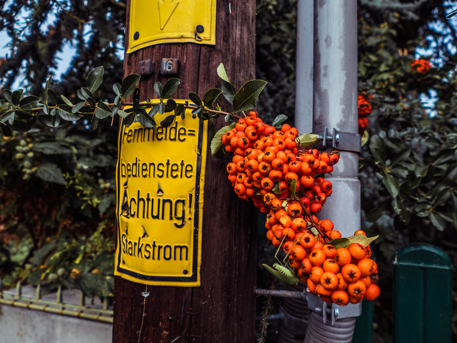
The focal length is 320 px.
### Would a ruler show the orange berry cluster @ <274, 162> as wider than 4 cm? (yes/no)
yes

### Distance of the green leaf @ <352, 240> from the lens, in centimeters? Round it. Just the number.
20

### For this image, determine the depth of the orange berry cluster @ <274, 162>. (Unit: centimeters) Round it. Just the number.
22

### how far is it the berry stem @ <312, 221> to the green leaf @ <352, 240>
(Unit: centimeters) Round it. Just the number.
3

